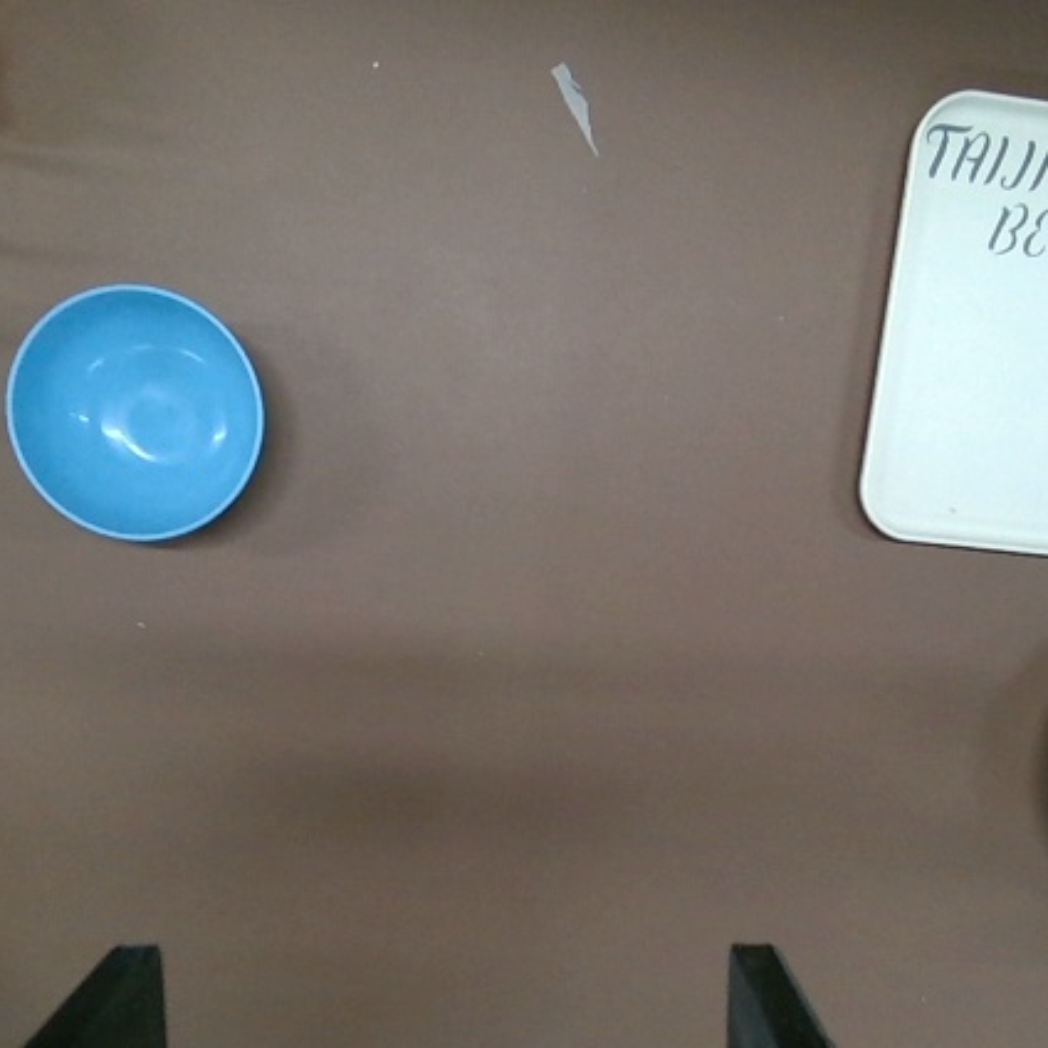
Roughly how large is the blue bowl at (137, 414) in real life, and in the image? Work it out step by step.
Actual span ≈ 13.8 cm
Edge pixels: (135, 285), (135, 540)
Apparent span = 540 − 285 = 255 px
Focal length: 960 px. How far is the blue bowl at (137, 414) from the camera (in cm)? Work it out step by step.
Distance from the camera = focal length × actual span / apparent span = 960 × 13.8 / 255 = 52.0 cm
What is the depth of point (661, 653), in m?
0.604
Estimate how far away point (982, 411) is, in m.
0.593
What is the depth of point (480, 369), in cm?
57.1
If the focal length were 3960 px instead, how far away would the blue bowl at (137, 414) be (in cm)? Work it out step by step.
Distance from the camera = focal length × actual span / apparent span = 3960 × 13.8 / 255 = 214.3 cm
